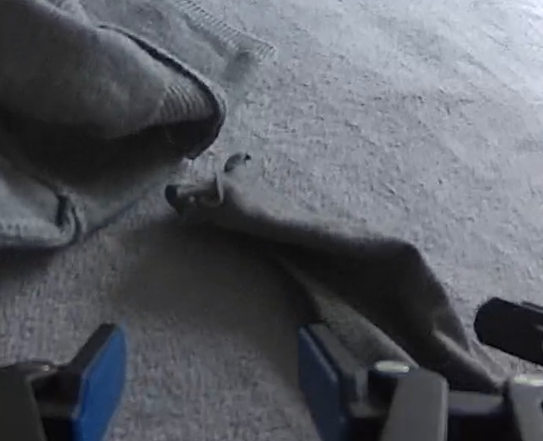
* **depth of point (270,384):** 21.2 centimetres.
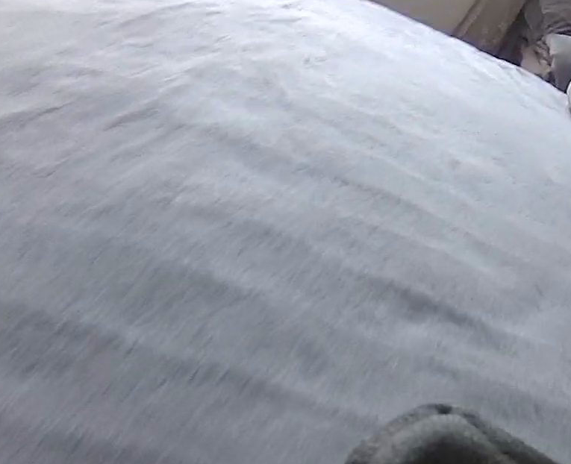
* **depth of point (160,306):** 27.4 centimetres.
